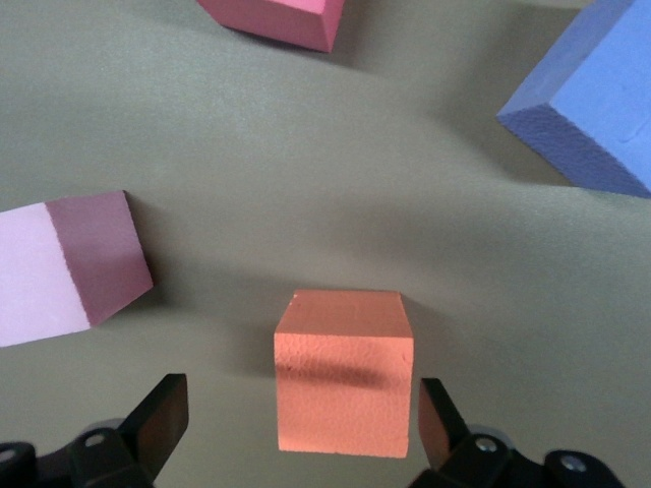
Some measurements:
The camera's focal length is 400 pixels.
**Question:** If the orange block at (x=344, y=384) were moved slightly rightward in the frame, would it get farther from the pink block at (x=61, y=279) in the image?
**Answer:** Yes.

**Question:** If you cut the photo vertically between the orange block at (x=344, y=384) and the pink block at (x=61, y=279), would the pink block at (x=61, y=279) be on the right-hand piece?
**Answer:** No.

